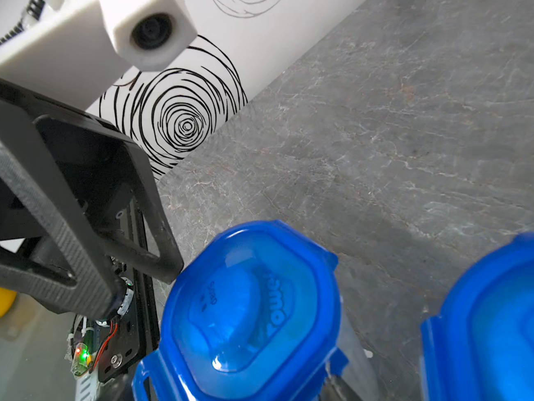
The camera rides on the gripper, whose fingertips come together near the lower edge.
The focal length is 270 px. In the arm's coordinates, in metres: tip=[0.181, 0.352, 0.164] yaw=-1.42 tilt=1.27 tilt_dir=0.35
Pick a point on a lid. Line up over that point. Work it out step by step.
Lid: at (527, 372)
Spot straight below the gripper: (245, 396)
Gap right in the picture ≈ 0.079 m
Gap up in the picture ≈ -0.005 m (measured in the arm's xy plane; from this camera angle, the point appears above the landing spot)
Picture right, in the arm's axes = (cos(yaw), sin(yaw)) = (cos(-1.42), sin(-1.42)) = (0.150, -0.989)
Picture up, in the arm's axes = (-sin(yaw), cos(yaw)) = (0.989, 0.150)
Move = gap right * picture right + gap up * picture up = 0.079 * (0.150, -0.989) + (-0.005) * (0.989, 0.150) = (0.007, -0.079) m
Goal = tip + move = (0.181, 0.352) + (0.007, -0.079) = (0.188, 0.273) m
Distance to move = sqrt(0.007^2 + (-0.079)^2) = 0.079 m
Lined up already (within 0.02 m)? 0.079 >= 0.02, so no
